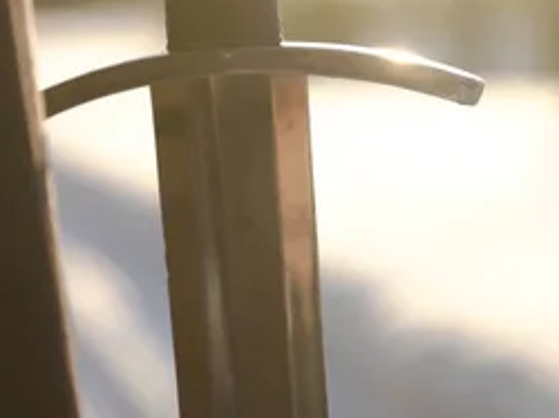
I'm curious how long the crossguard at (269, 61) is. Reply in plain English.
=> Best guess, 6.6 in.
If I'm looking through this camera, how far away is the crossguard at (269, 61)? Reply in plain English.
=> Maybe 30.9 in.
